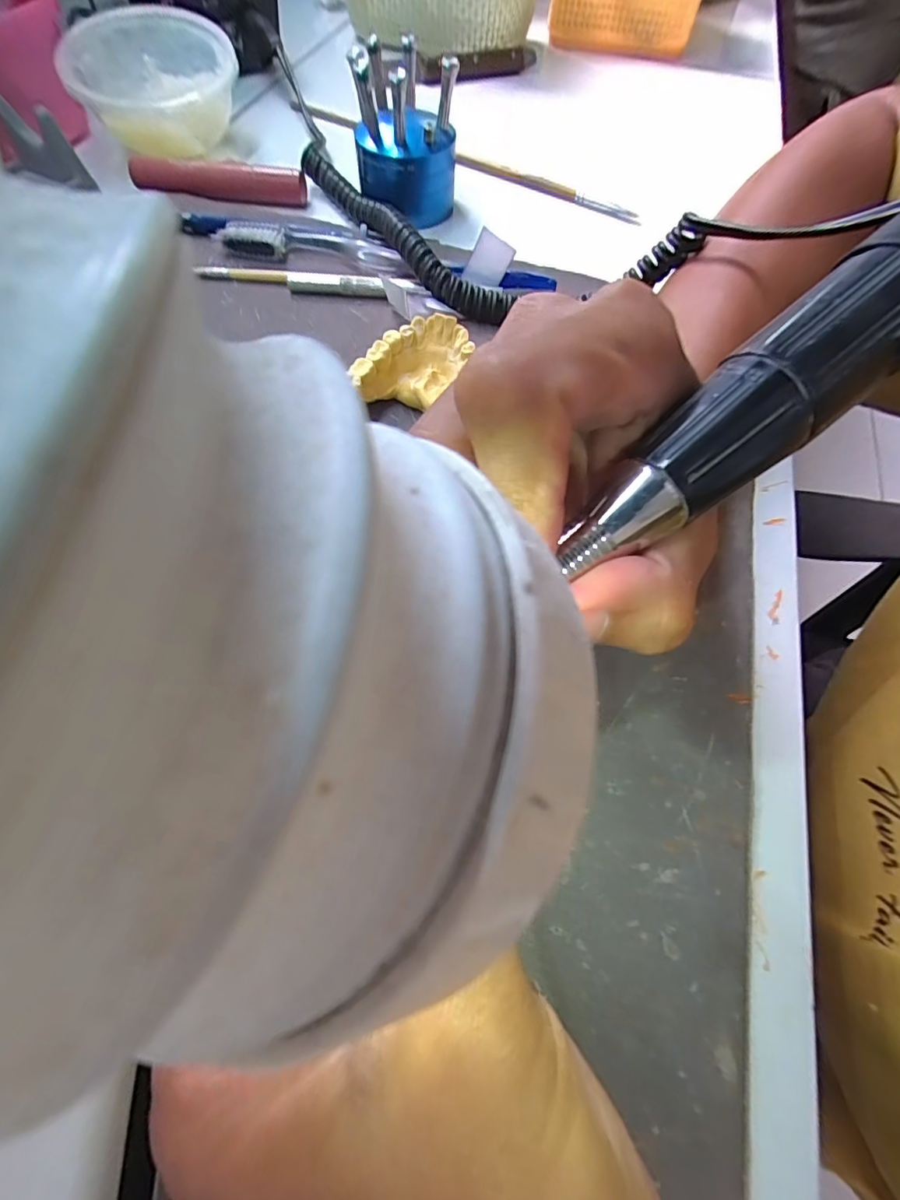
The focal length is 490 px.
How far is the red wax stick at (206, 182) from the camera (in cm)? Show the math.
Edge pixels: (129, 171), (306, 190)
Real span ≈ 11.0 cm
Apparent span = √((306 - 129)² + (190 - 171)²) = 178 px
Distance = focal length · real span / apparent span = 490 · 11.0 / 178 = 30.3 cm
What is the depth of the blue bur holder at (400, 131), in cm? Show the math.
Edge pixels: (412, 36), (406, 220)
Real span ≈ 10.5 cm
Apparent span = √((412 - 406)² + (220 - 36)²) = 184 px
Distance = focal length · real span / apparent span = 490 · 10.5 / 184 = 28.0 cm
